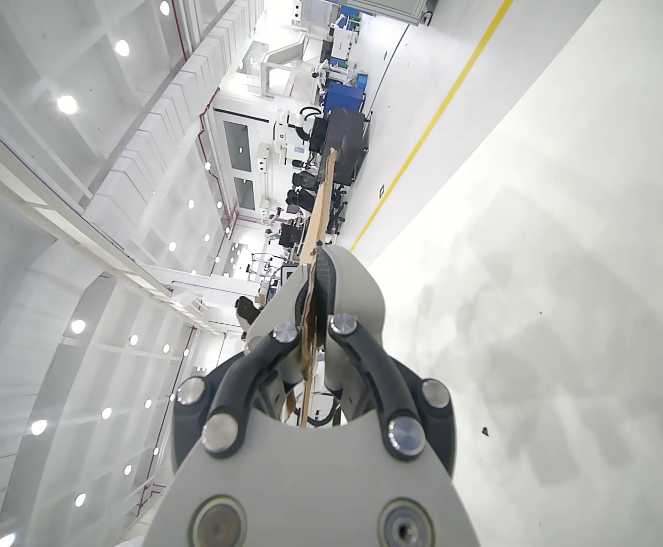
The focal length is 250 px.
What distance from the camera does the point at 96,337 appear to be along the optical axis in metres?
3.511

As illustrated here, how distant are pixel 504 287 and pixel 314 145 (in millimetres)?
2903

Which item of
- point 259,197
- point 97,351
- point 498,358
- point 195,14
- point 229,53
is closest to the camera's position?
point 498,358

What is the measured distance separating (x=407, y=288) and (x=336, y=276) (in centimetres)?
34.9

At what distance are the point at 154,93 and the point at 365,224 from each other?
455.4 centimetres

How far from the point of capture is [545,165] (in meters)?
0.210

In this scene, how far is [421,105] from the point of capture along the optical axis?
1.779 meters

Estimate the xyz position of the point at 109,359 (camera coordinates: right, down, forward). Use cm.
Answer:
(-356.3, 160.1, 375.4)

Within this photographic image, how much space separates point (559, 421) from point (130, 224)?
16.904 feet

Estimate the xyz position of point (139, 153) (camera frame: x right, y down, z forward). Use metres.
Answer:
(-2.997, -1.717, 3.718)

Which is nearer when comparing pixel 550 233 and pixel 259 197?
pixel 550 233

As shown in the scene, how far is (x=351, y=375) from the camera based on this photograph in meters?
0.080

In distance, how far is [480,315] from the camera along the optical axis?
260 mm

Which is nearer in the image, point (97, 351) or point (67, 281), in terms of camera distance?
point (67, 281)

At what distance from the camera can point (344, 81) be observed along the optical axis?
10.725 ft

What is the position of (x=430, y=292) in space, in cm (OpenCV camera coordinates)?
(15.0, 4.6, 35.9)

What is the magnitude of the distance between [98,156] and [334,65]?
3885mm

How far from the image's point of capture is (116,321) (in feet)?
12.732

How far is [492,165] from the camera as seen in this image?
0.276 meters

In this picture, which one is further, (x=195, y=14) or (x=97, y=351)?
(x=195, y=14)

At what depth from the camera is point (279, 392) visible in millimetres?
82

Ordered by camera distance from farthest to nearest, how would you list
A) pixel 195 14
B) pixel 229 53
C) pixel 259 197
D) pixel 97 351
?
pixel 259 197 > pixel 229 53 > pixel 195 14 > pixel 97 351

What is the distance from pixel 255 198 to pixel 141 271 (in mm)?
3385
